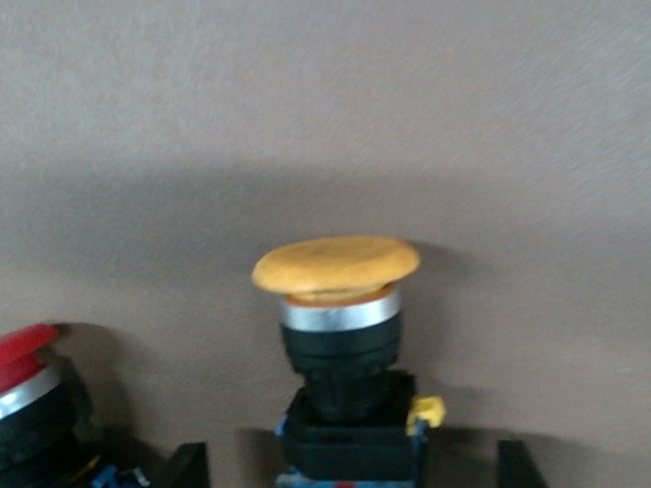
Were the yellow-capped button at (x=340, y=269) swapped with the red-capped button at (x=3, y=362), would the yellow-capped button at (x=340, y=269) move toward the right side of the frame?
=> No
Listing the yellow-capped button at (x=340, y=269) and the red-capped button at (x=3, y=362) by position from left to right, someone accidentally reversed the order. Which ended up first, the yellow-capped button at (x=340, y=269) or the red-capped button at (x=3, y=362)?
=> The yellow-capped button
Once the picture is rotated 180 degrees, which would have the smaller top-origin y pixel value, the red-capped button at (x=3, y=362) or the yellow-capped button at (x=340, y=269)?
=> The red-capped button
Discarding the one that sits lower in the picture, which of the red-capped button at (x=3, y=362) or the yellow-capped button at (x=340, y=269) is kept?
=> The yellow-capped button
